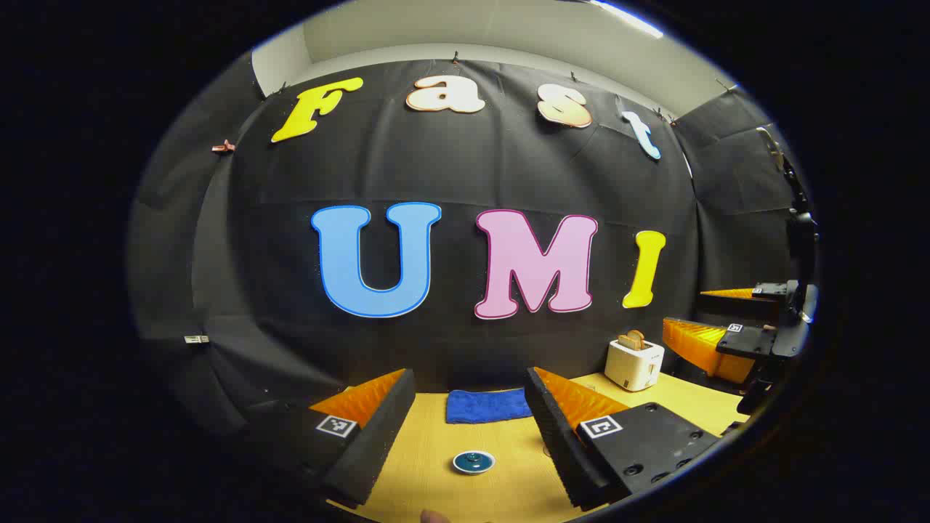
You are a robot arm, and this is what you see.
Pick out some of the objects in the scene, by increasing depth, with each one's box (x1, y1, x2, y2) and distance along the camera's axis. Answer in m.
blue letter U: [311, 202, 441, 317]; 0.504 m
blue towel: [446, 389, 531, 423]; 0.560 m
pink letter M: [474, 210, 598, 320]; 0.573 m
yellow letter I: [623, 230, 666, 308]; 0.605 m

